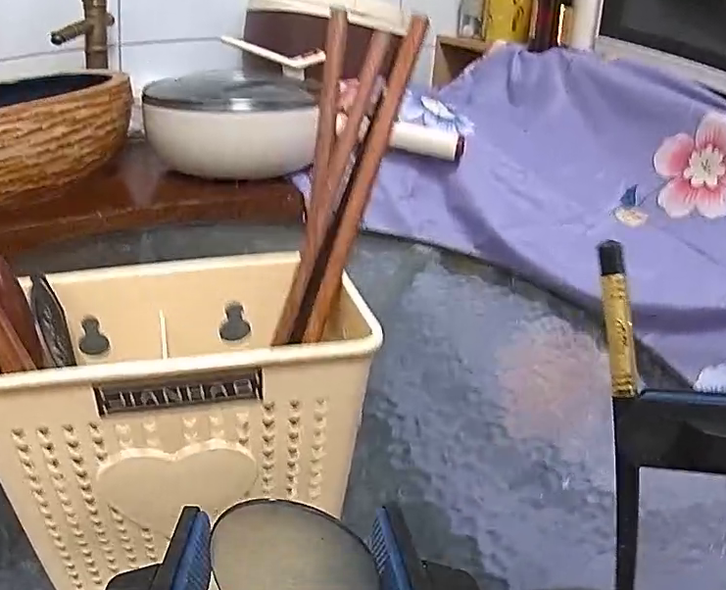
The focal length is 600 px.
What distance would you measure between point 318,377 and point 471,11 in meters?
1.266

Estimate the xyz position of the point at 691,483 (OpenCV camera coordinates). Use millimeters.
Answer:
(237, 125, 367)

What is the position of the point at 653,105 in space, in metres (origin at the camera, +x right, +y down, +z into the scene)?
(0.454, -0.302, 0.829)

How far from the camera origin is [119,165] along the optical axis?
0.872 m

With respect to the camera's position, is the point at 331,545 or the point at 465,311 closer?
the point at 331,545

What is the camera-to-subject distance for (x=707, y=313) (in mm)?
647

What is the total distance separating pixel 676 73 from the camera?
858mm

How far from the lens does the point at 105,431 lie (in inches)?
6.84

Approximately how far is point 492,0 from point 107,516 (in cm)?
123.1

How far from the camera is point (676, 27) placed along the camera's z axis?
0.840m

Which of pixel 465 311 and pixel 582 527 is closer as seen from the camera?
pixel 582 527

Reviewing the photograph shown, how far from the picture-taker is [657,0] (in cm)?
86.0

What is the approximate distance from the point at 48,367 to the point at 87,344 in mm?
20

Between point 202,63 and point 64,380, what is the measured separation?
1072 mm

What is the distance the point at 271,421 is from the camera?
0.631 ft

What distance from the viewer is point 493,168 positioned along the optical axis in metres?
0.827

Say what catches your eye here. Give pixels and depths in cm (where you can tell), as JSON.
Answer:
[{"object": "lidded white pan", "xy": [232, 123], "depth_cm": 73.3}, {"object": "woven basin", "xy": [23, 131], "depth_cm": 62.8}, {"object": "white microwave", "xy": [699, 4], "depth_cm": 78.6}, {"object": "round textured glass table", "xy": [503, 352]}, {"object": "grey metal spoon", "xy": [293, 588], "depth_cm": 11.4}, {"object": "cream plastic utensil holder", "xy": [166, 450], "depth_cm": 18.5}]
